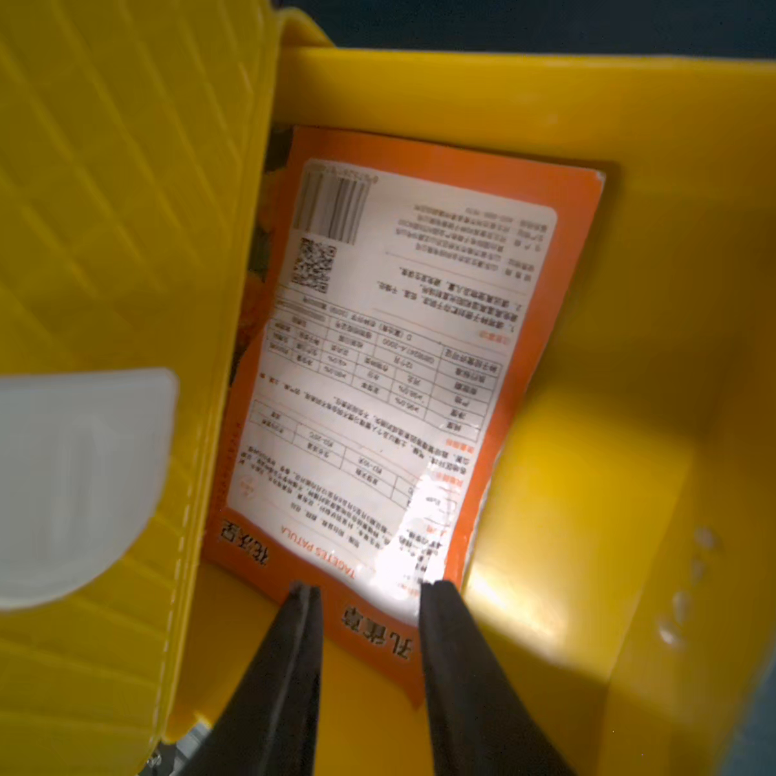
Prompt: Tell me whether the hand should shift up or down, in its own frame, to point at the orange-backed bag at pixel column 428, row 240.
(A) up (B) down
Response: A

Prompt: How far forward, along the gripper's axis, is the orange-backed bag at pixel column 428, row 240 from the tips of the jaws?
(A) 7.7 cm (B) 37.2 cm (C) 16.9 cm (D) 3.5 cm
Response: A

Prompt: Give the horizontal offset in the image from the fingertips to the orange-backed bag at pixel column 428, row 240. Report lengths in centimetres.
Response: Right: 1.6 cm.

